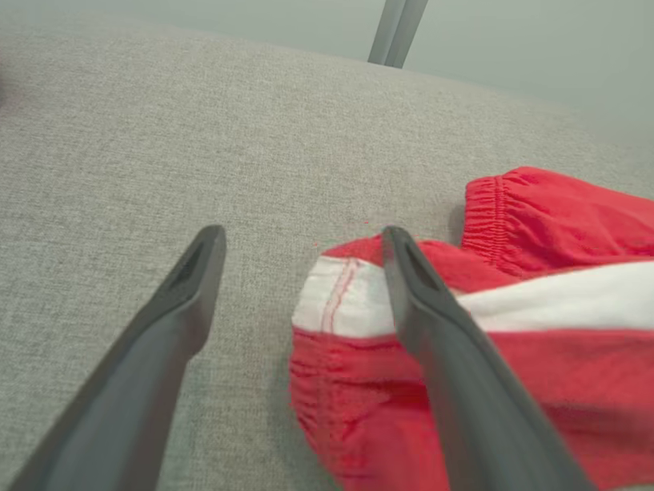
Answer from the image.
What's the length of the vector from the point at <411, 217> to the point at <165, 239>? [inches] roughly 5.0in
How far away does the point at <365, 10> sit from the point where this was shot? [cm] roughly 61.4cm
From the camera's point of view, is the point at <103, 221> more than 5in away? yes
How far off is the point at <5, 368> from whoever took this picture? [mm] roughly 123mm
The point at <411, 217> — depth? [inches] roughly 8.4in
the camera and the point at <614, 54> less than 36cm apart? no
